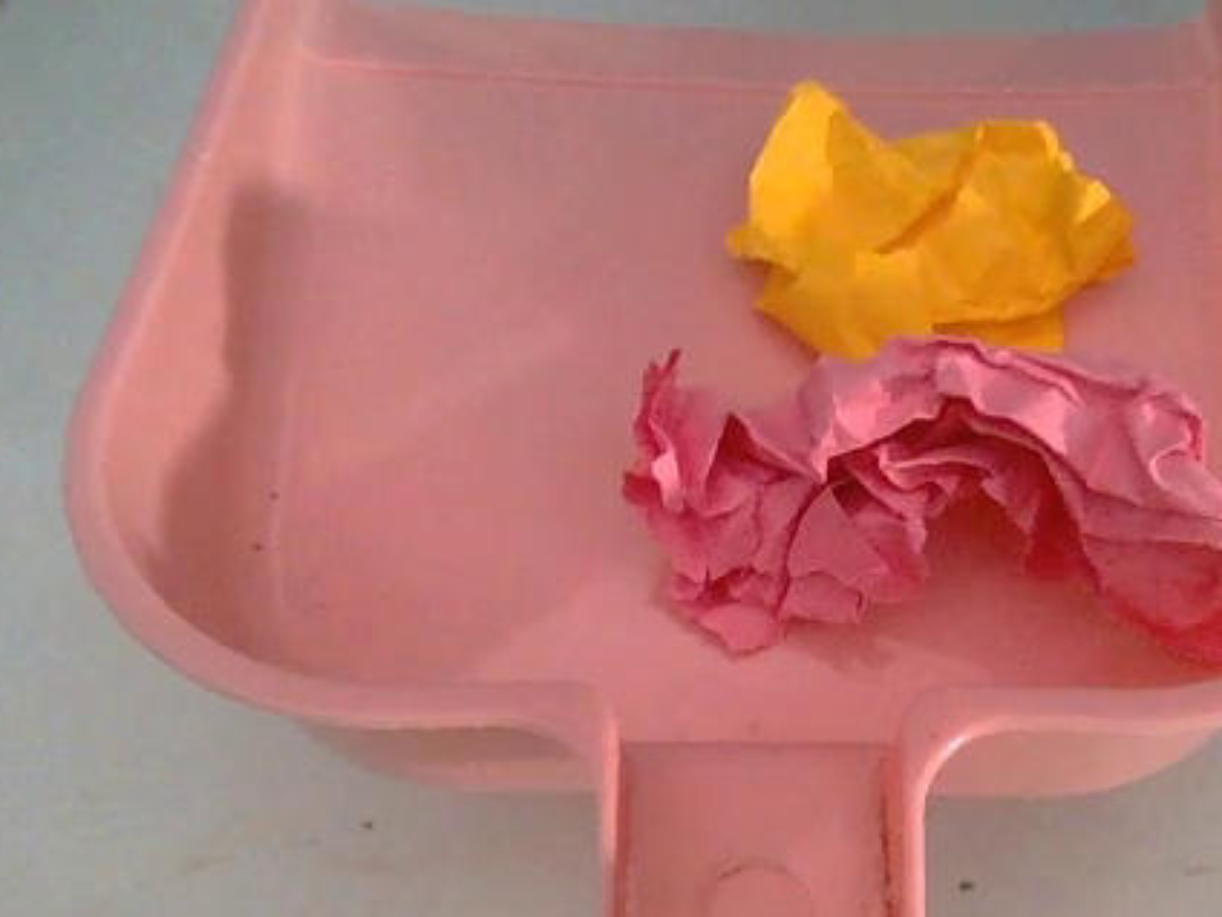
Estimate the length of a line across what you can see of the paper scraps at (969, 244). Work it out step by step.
Physical size ≈ 5.1 cm
Opposite edges: (747, 207), (1119, 269)
Size in pixels = sqrt((1119 - 747)^2 + (269 - 207)^2) = 377 px
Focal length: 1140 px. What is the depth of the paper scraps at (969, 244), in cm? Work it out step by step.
Depth = focal length * physical size / size in pixels = 1140 * 5.1 / 377 = 15.4 cm
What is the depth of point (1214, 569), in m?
0.130
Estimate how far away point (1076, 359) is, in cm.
13.2
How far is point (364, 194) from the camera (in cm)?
15.8
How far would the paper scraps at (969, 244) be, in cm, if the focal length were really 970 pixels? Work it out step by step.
Depth = focal length * physical size / size in pixels = 970 * 5.1 / 377 = 13.1 cm
